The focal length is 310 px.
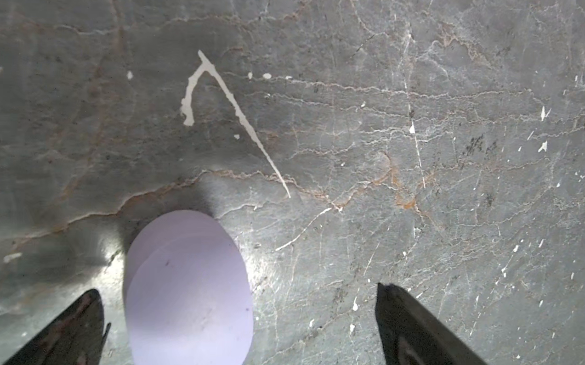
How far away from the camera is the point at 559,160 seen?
0.882 feet

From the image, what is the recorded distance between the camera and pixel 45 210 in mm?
90

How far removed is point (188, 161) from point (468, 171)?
174 mm

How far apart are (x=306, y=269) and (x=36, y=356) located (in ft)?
0.371

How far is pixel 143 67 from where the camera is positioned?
9.2 cm

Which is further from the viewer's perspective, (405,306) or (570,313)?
(570,313)

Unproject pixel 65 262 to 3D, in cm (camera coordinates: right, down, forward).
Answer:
(-7.7, 2.6, 9.9)

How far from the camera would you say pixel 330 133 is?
14.3cm

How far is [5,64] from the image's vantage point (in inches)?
2.86

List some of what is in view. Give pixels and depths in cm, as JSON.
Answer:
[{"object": "lilac charging case", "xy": [188, 309], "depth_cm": 9.6}]

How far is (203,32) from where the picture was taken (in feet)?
0.325

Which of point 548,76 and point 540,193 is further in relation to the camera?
point 540,193

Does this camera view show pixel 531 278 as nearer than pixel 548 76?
No

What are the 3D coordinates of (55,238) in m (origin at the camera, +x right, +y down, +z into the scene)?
(-0.078, 0.018, 0.095)

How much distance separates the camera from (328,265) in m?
0.166

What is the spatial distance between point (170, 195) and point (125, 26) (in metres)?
0.057

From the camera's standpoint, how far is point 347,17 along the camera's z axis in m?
0.129

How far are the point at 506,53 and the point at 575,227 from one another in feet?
0.648
